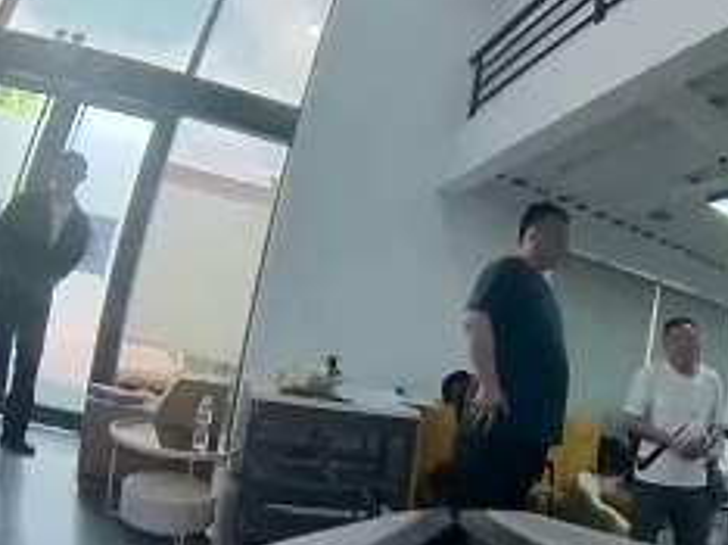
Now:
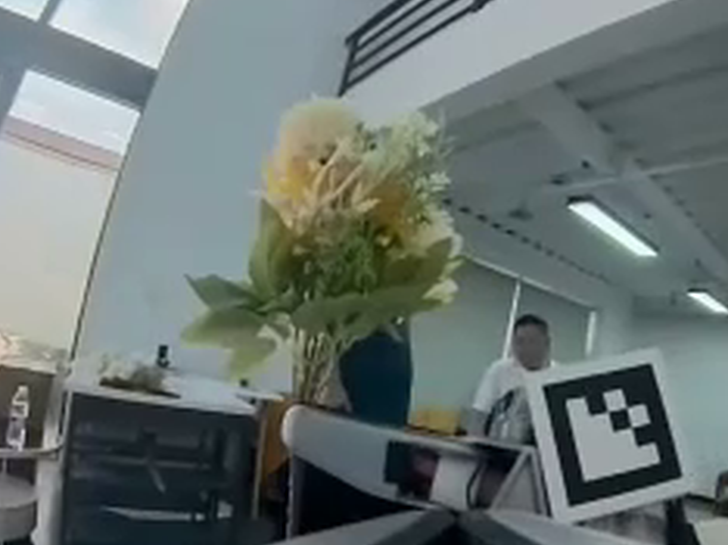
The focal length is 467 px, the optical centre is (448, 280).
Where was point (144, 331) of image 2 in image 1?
[307, 345]
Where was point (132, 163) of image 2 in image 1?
[286, 195]
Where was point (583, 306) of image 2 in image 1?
[726, 306]
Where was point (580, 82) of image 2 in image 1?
[709, 80]
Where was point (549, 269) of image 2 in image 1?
[690, 269]
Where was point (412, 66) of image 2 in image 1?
[538, 81]
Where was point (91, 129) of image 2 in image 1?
[244, 167]
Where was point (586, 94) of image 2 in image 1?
[717, 91]
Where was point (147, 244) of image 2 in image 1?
[305, 266]
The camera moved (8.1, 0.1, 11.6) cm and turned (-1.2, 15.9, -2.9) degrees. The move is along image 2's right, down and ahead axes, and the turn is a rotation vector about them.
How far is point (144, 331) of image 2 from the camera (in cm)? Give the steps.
Same point in image 1: (307, 345)
Lens distortion: too large to triangulate
Depth by eye: about 270.4 cm
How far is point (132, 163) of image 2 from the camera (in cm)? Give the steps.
Same point in image 1: (286, 195)
Lens distortion: too large to triangulate
Depth by eye: about 269.8 cm
